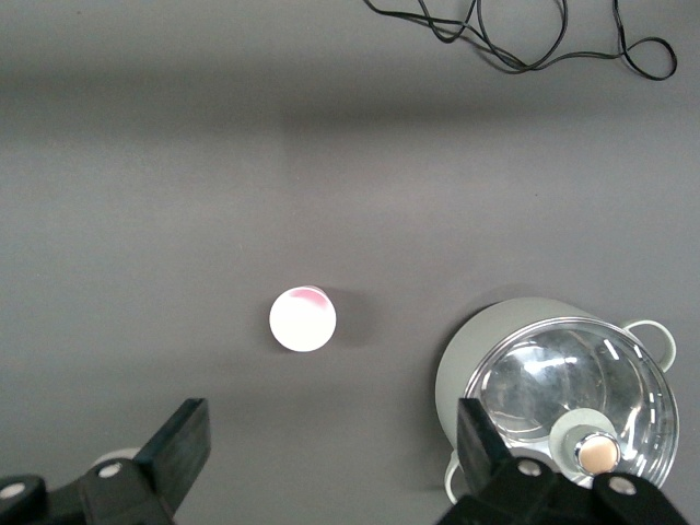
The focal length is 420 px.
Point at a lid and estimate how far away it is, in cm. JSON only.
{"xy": [572, 391], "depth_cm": 55.6}
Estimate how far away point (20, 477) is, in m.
0.10
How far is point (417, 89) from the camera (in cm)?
56.4
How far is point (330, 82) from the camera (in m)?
0.56
